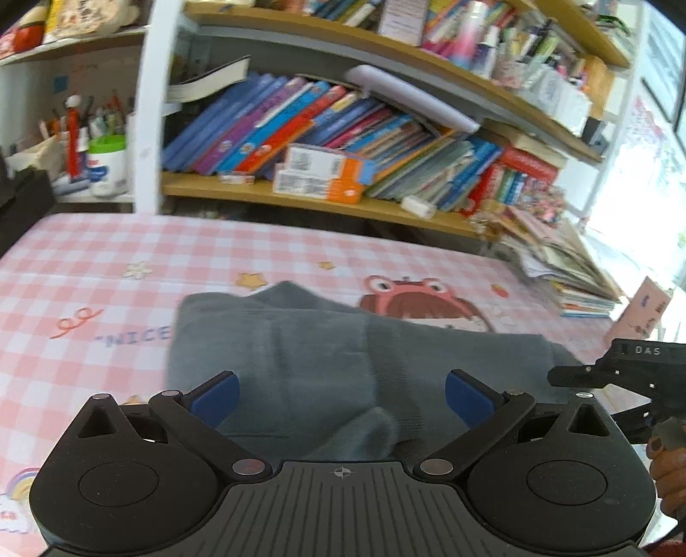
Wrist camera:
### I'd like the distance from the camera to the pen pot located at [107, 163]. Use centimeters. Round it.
39

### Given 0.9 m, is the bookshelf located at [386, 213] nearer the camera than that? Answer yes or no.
yes

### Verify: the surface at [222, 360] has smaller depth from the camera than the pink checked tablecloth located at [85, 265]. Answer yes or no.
yes

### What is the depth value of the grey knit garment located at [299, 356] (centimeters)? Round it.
20

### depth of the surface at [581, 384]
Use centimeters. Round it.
19

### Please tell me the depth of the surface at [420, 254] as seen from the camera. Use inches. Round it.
21

